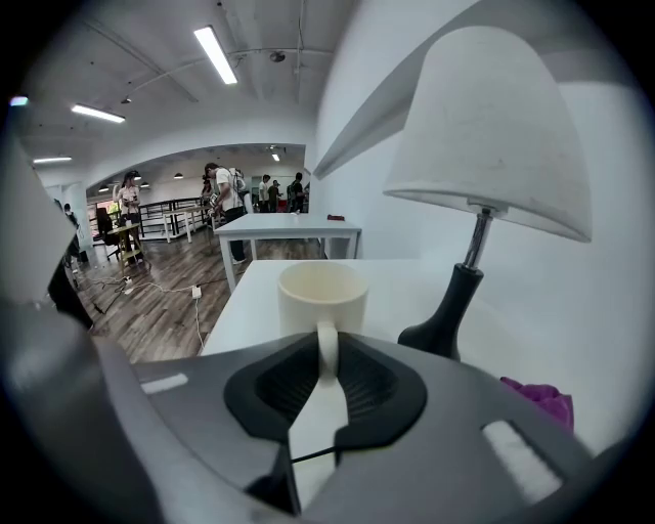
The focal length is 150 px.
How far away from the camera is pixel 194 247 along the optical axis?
2.646 meters

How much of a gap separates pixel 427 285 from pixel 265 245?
3030mm

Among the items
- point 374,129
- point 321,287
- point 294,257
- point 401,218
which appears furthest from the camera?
point 294,257

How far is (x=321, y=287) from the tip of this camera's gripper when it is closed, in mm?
40

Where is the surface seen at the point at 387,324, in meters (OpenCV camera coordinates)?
(0.093, 0.110, 0.234)

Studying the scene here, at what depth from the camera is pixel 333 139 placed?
1208mm

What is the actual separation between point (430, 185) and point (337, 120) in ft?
4.982

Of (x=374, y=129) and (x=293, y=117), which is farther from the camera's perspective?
(x=293, y=117)

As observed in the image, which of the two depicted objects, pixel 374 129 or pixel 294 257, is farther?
pixel 294 257

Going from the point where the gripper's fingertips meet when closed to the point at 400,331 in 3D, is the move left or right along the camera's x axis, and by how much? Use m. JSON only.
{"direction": "right", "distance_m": 0.119}

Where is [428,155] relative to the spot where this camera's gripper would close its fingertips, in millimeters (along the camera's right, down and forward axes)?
(70, -120, -28)

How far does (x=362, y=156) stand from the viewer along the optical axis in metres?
1.013

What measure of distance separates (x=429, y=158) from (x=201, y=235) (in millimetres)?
4951

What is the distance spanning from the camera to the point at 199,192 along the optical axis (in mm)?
3664

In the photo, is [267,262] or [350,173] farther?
[350,173]

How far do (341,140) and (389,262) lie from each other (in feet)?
4.041

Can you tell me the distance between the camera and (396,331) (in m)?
0.221

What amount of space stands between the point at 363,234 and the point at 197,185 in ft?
17.658

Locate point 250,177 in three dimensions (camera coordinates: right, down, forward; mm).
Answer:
(-2335, -2337, 3882)

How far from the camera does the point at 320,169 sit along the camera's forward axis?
2366 mm

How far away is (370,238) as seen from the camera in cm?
94.2

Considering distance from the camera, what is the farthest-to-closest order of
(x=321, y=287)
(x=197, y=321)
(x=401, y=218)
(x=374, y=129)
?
(x=197, y=321) > (x=374, y=129) > (x=401, y=218) > (x=321, y=287)

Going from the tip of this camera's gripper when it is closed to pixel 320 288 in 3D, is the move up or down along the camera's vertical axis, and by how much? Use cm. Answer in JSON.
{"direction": "up", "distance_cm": 2.6}

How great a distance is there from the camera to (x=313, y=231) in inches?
40.24

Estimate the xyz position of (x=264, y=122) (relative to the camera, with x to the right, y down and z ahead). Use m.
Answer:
(-1.385, -2.845, 2.457)

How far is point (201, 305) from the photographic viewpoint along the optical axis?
1206 millimetres

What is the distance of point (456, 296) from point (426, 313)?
0.154 metres
